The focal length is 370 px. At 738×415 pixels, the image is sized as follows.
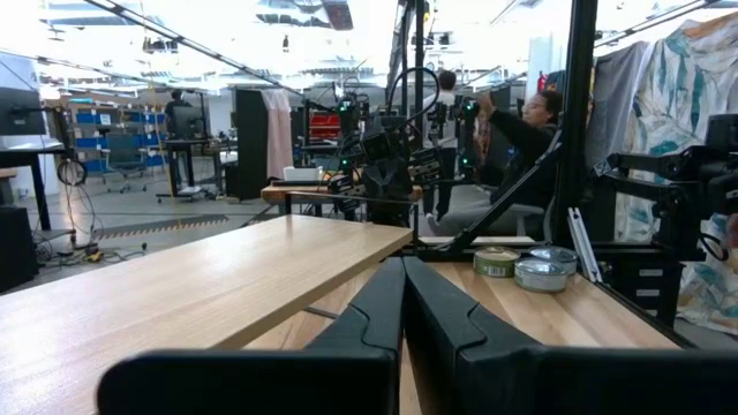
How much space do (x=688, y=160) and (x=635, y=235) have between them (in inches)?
106.87

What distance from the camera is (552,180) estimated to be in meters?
0.750

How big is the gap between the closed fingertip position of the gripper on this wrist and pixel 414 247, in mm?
704

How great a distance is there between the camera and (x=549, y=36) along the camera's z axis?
14.600 feet

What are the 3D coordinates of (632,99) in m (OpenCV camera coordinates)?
(2.153, -0.917, 3.052)

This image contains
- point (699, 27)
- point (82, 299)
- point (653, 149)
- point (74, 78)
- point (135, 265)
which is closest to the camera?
point (82, 299)

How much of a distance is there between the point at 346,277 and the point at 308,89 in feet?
15.172

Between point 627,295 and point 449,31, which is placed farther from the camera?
point 449,31

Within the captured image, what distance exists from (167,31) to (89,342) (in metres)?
5.373

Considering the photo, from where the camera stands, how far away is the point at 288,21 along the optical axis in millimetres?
4528

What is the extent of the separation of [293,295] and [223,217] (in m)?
5.060

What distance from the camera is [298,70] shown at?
4.714 metres

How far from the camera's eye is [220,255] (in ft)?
1.180

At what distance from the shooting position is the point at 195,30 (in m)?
4.559

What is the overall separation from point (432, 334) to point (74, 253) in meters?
4.530

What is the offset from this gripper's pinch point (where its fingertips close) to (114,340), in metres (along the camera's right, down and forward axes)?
(-0.158, 0.056, 0.103)

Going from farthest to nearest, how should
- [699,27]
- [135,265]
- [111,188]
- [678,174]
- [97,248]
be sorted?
[111,188], [97,248], [699,27], [678,174], [135,265]

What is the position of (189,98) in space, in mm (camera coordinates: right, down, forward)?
(-2478, -1529, 5056)

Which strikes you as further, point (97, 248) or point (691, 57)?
point (97, 248)

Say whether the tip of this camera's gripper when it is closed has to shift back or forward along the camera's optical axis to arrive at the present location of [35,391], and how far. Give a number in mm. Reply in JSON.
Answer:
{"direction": "forward", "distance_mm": 62}

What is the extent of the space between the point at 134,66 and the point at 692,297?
6.094 m

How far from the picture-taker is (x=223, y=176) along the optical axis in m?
6.155

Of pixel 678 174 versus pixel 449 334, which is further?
pixel 678 174

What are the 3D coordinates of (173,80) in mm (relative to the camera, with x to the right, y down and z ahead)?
(-2591, -1709, 4848)

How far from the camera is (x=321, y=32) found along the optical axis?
4554mm

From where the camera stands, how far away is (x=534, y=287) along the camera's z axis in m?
0.634

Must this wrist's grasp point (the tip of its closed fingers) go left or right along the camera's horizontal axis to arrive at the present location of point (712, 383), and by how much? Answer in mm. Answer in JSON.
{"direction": "right", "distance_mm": 23}
